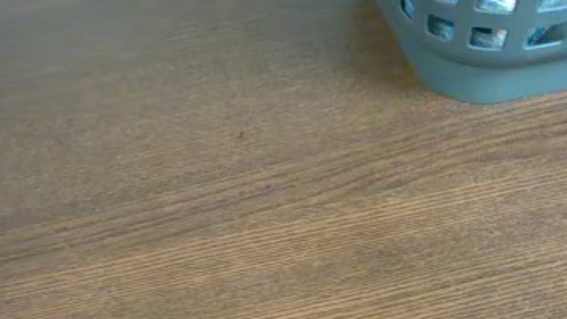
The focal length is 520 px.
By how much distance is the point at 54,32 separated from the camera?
412 mm

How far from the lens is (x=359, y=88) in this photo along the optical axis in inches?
13.08

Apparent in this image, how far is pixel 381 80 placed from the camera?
0.336 metres

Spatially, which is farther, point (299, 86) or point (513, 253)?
point (299, 86)

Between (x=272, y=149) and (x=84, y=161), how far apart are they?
114 millimetres

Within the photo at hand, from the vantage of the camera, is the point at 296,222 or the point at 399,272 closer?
the point at 399,272

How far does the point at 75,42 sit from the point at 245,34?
13.3 centimetres

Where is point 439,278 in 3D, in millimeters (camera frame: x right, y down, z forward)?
(71, 55, 235)

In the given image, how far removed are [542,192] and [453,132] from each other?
59 millimetres

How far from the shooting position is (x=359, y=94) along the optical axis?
1.078 ft

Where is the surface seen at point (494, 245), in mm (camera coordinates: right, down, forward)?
(100, 41, 245)

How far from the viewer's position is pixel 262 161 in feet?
0.968

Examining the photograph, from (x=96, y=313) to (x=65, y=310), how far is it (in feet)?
0.051

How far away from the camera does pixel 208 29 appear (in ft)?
1.292

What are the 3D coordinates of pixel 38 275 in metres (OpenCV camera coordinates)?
(-0.124, 0.059, 0.253)

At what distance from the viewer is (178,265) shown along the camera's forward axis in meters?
0.251

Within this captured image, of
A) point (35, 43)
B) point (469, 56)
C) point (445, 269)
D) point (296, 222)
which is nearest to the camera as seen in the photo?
point (445, 269)

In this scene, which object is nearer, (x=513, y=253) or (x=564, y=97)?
(x=513, y=253)

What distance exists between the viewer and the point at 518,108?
0.307 m

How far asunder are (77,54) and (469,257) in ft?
1.013

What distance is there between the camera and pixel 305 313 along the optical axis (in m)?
0.228

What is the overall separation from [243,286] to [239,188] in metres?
0.062

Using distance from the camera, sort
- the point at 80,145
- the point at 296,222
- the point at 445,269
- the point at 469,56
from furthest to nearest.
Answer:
the point at 80,145, the point at 469,56, the point at 296,222, the point at 445,269
